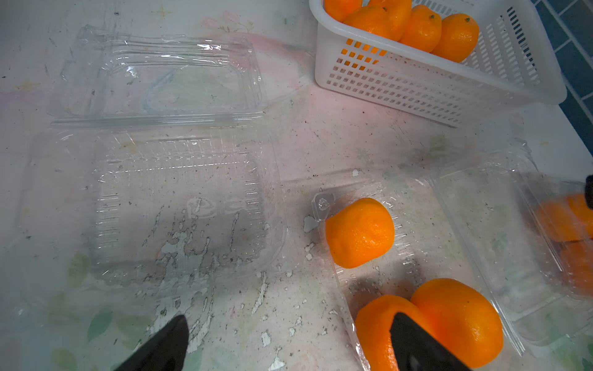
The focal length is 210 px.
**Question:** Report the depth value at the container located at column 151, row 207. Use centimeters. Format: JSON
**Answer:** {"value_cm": 22.8}

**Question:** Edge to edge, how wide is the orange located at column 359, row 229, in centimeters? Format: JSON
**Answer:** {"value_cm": 6.8}

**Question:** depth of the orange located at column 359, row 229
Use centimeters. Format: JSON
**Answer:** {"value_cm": 19.8}

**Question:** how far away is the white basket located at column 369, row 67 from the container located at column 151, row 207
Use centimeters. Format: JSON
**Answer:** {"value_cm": 31.2}

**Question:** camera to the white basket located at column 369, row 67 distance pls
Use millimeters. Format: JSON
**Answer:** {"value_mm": 274}

